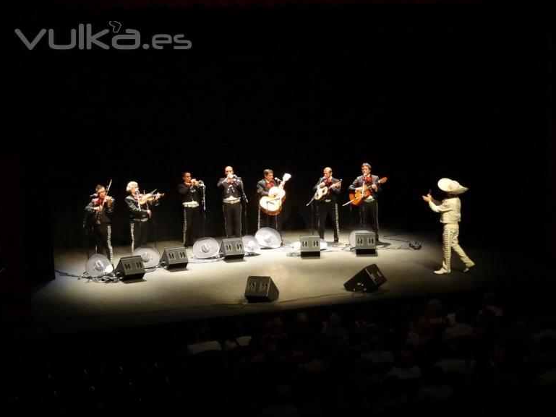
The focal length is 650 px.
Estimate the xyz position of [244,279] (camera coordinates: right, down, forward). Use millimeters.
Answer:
(-594, 1266, 11543)

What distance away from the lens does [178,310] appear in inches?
383

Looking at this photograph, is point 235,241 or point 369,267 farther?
point 235,241

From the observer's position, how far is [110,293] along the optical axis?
10764 millimetres

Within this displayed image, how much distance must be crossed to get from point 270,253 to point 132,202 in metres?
3.07

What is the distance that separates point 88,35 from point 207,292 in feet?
15.4

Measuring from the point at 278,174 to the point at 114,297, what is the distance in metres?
6.42

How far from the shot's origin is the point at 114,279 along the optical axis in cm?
1161

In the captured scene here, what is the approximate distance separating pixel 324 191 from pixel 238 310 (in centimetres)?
522

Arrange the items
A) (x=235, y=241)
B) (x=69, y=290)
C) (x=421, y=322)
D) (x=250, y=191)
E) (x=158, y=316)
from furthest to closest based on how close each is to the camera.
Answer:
(x=250, y=191) → (x=235, y=241) → (x=69, y=290) → (x=158, y=316) → (x=421, y=322)

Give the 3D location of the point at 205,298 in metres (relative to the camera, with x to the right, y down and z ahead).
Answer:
(-1.15, 1.44, 10.30)

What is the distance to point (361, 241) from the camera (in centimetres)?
1320

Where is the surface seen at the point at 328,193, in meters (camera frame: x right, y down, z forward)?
(1.11, -0.33, 14.23)

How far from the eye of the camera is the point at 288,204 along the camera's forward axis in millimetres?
16471

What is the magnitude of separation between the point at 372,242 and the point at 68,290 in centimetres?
597

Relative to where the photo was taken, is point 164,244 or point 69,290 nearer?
point 69,290

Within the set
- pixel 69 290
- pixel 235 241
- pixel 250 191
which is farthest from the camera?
pixel 250 191

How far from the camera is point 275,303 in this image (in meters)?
9.93

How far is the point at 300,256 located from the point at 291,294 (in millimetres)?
2868

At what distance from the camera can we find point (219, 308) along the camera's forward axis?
32.1 ft

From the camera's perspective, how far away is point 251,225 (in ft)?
52.7

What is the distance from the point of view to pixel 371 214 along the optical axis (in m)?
14.2

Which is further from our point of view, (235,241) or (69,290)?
(235,241)
